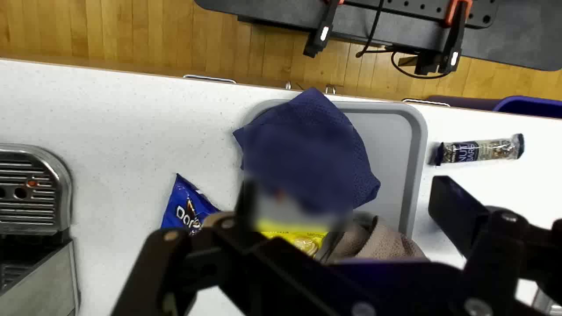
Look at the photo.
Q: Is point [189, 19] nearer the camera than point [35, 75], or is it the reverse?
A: point [35, 75]
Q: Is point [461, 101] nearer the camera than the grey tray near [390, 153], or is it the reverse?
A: the grey tray near [390, 153]
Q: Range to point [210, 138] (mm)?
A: 530mm
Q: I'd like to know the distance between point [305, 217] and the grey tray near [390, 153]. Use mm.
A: 185mm
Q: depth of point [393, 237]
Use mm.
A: 534mm
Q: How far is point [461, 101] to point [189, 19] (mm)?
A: 1095mm
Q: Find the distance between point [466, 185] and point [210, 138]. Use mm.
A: 458mm
